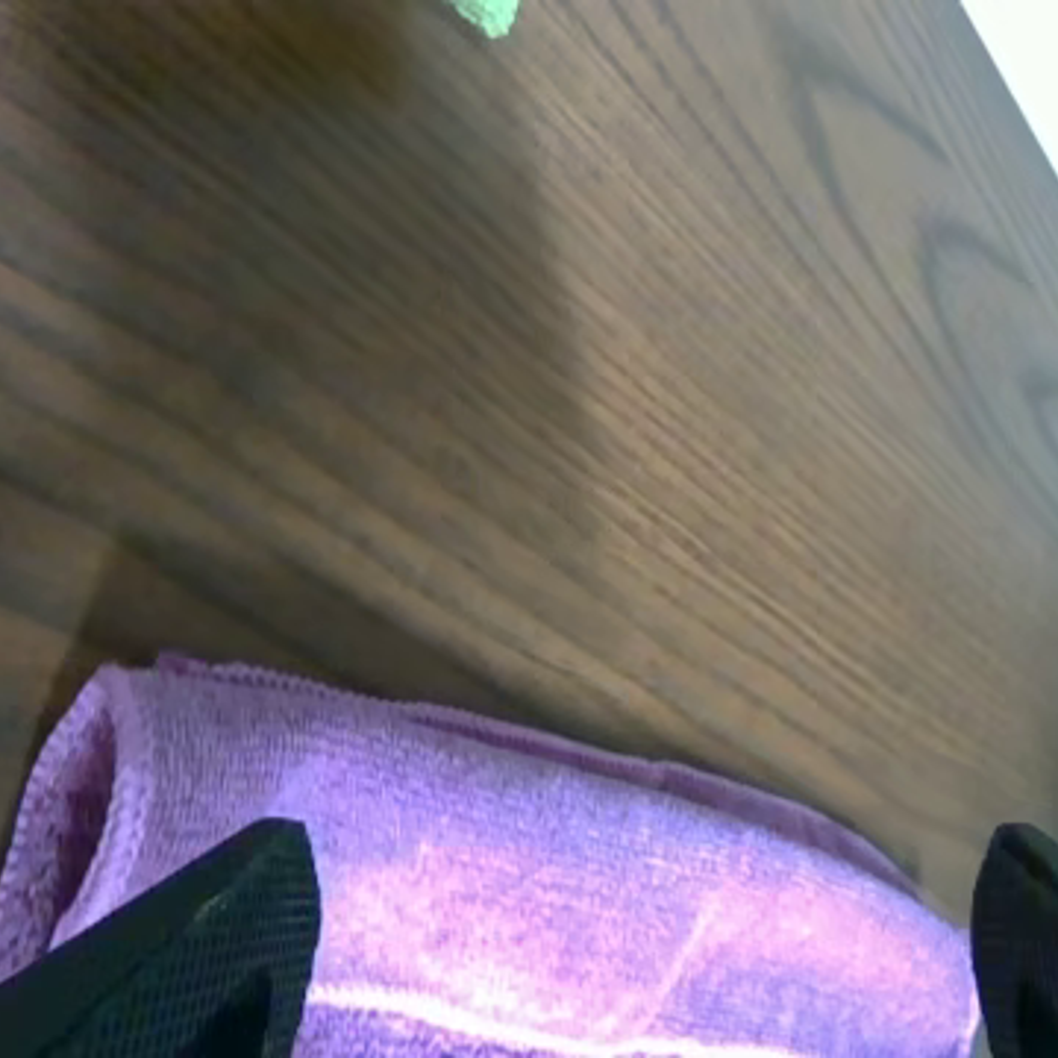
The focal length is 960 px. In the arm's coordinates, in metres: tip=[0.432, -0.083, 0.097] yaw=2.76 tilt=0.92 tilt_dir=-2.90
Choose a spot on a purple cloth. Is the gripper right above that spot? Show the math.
Purple cloth: at (592, 906)
Going straight down, the gripper lands at: (257, 749)
Error right in the picture ≈ 0.074 m
Error up in the picture ≈ -0.044 m
Picture right, in the arm's axes = (cos(yaw), sin(yaw)) = (cos(2.76), sin(2.76)) = (-0.928, 0.372)
Picture up, in the arm's axes = (-sin(yaw), cos(yaw)) = (-0.372, -0.928)
Move = error right × picture right + error up × picture up = 0.074 × (-0.928, 0.372) + (-0.044) × (-0.372, -0.928) = (-0.052, 0.068) m
New position = tip + move = (0.432, -0.083) + (-0.052, 0.068) = (0.380, -0.015) m
Length of the move = √((-0.052)² + 0.068²) = 0.086 m
Lined up (within 0.02 m)? 0.086 ≥ 0.02, so no
